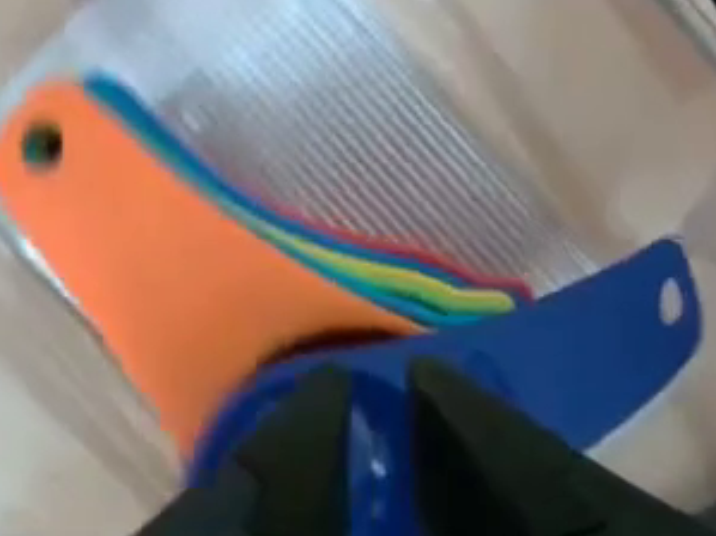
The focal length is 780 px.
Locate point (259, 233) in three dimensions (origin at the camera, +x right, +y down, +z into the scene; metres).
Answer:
(-0.020, -0.007, 0.153)

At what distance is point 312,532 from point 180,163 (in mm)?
111

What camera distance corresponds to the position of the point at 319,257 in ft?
0.51

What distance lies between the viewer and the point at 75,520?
0.24 metres

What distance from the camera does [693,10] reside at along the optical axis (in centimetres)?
22.5

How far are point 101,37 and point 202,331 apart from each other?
0.357 feet

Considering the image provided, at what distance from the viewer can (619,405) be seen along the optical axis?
173mm

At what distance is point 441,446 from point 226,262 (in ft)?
0.26

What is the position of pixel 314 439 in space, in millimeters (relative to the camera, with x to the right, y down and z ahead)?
(-4, 17, 78)

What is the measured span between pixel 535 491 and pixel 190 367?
0.10 meters

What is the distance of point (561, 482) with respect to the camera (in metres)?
0.07

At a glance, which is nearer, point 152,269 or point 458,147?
point 152,269

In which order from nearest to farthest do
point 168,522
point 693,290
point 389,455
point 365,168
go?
point 168,522, point 389,455, point 693,290, point 365,168

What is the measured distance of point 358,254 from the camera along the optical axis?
0.525 ft

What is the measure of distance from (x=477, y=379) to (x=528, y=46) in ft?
0.37

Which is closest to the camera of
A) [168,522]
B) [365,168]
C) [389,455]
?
[168,522]

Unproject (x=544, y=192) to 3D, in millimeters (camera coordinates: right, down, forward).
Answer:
(54, -22, 230)

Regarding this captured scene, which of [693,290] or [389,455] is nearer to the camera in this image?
[389,455]

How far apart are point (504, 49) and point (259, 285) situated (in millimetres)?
114

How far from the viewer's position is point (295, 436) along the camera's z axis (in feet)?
0.26

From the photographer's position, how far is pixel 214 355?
0.502ft

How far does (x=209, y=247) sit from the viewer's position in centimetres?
15.4

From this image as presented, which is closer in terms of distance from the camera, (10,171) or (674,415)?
(10,171)
